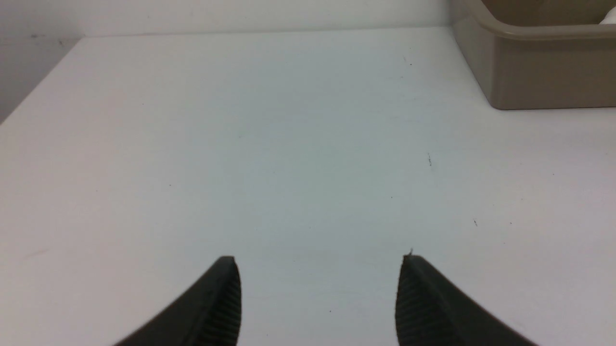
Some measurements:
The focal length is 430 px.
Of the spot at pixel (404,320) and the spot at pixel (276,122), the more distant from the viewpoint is the spot at pixel (276,122).
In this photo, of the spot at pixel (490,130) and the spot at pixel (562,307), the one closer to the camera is the spot at pixel (562,307).
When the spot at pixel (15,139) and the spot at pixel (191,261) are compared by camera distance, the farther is the spot at pixel (15,139).
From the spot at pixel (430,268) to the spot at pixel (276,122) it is 31.9 centimeters.
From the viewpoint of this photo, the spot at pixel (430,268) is 10.7 centimeters away.
